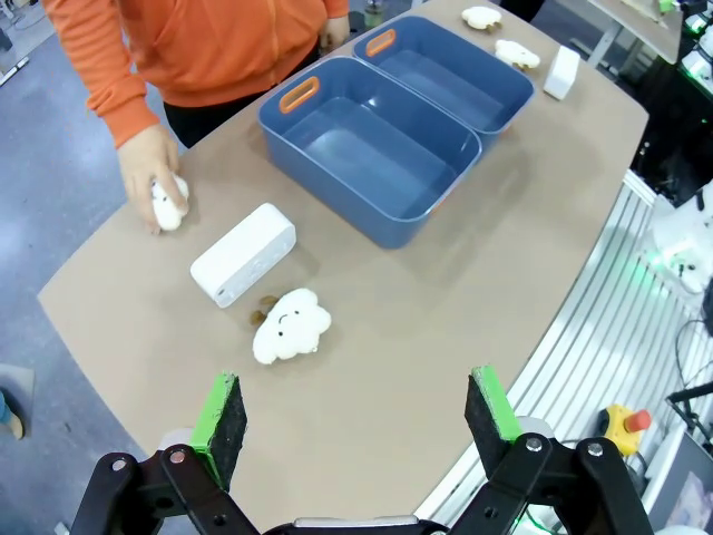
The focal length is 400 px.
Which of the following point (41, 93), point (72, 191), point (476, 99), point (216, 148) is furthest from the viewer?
point (41, 93)

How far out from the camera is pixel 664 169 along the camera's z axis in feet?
5.734

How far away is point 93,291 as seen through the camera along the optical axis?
49.8cm

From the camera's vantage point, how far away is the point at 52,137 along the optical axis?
1.641m

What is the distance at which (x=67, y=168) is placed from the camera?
62.09 inches

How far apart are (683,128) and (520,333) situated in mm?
1810

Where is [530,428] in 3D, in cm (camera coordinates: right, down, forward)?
(5.0, 4.4, 10.2)

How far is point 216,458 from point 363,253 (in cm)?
46.2

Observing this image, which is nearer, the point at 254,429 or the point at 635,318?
the point at 254,429

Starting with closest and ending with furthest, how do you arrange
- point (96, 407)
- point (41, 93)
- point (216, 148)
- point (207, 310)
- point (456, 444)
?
point (456, 444)
point (207, 310)
point (216, 148)
point (96, 407)
point (41, 93)

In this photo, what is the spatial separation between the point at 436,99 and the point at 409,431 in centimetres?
54.9

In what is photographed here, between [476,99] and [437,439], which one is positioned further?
[476,99]

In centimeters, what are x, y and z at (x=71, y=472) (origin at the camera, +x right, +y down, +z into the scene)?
(-106.4, 74.3, 111.2)

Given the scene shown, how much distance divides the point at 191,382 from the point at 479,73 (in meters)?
0.695

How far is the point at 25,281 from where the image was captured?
4.445 ft

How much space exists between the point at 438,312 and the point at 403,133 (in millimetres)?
299

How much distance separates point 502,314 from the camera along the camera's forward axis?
0.539 meters

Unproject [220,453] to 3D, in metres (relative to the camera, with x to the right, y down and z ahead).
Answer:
(-0.040, 0.053, 0.107)

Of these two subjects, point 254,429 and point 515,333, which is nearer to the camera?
point 254,429

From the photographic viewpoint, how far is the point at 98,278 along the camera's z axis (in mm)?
506

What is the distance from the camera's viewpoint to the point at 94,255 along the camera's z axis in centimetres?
51.8

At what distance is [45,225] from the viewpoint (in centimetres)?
146.0

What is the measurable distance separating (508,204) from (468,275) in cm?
15.1
